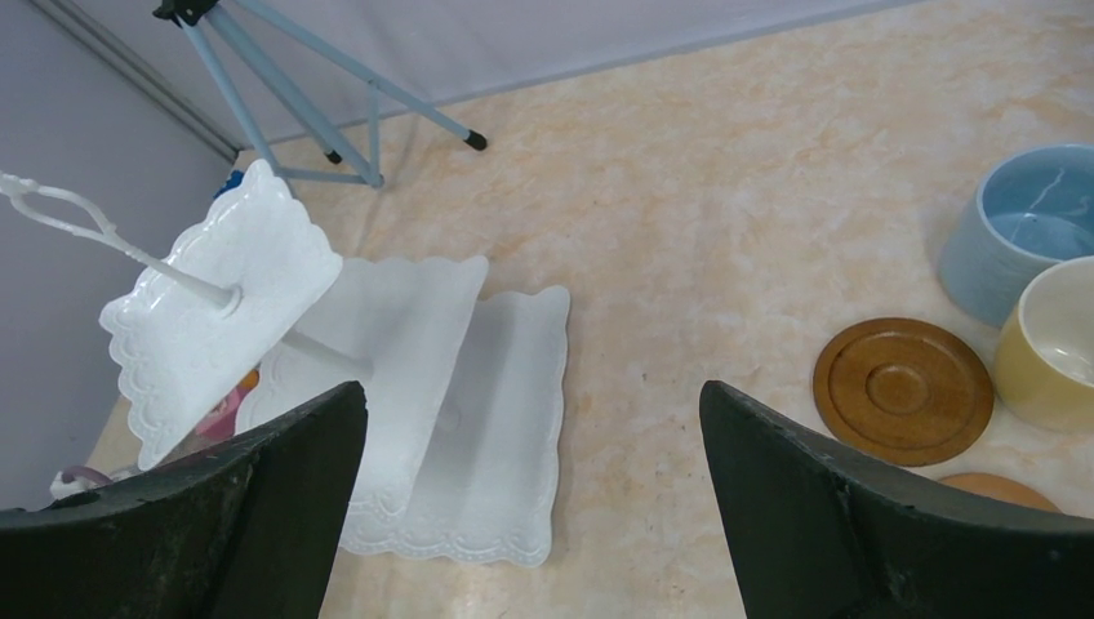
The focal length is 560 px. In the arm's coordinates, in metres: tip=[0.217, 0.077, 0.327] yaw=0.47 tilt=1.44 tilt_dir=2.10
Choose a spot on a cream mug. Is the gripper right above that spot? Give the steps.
Cream mug: at (1064, 341)
Going straight down, the gripper lands at: (706, 557)
Gap right in the image ~ 0.247 m
Gap up in the image ~ 0.111 m
Image right, in the arm's axes = (cos(yaw), sin(yaw)) = (cos(0.47), sin(0.47)) = (0.892, 0.453)
Image up, in the arm's axes = (-sin(yaw), cos(yaw)) = (-0.453, 0.892)
Move = gap right * image right + gap up * image up = 0.247 * (0.892, 0.453) + 0.111 * (-0.453, 0.892) = (0.170, 0.211) m
New position = tip + move = (0.217, 0.077) + (0.170, 0.211) = (0.387, 0.288) m
Distance to move = sqrt(0.170**2 + 0.211**2) = 0.271 m
Lined up (within 0.02 m)? 0.271 >= 0.02, so no
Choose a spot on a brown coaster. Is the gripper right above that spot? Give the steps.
Brown coaster: at (903, 391)
Going straight down, the gripper lands at: (706, 557)
Gap right in the image ~ 0.155 m
Gap up in the image ~ 0.100 m
Image right, in the arm's axes = (cos(yaw), sin(yaw)) = (cos(0.47), sin(0.47)) = (0.892, 0.453)
Image up, in the arm's axes = (-sin(yaw), cos(yaw)) = (-0.453, 0.892)
Move = gap right * image right + gap up * image up = 0.155 * (0.892, 0.453) + 0.100 * (-0.453, 0.892) = (0.093, 0.159) m
New position = tip + move = (0.217, 0.077) + (0.093, 0.159) = (0.310, 0.236) m
Distance to move = sqrt(0.093**2 + 0.159**2) = 0.184 m
Lined up (within 0.02 m)? 0.184 >= 0.02, so no
